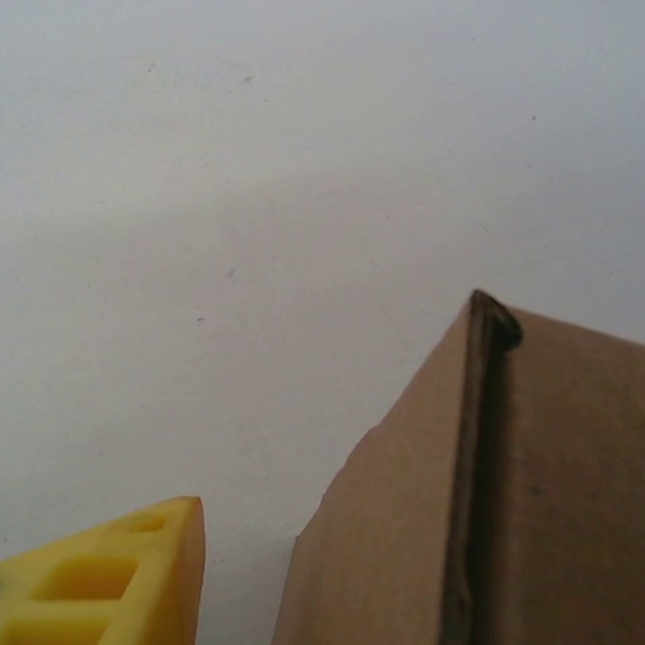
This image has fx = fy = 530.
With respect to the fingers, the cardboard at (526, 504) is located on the right.
